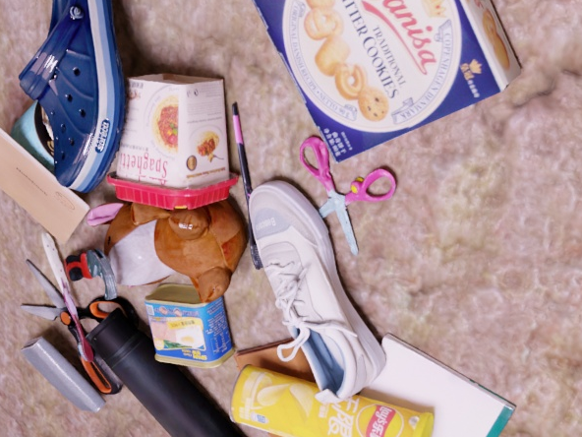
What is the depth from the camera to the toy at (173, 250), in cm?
102.4
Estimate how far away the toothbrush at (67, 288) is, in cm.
121.8
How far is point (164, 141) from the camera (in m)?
0.88
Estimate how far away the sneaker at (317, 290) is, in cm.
94.0
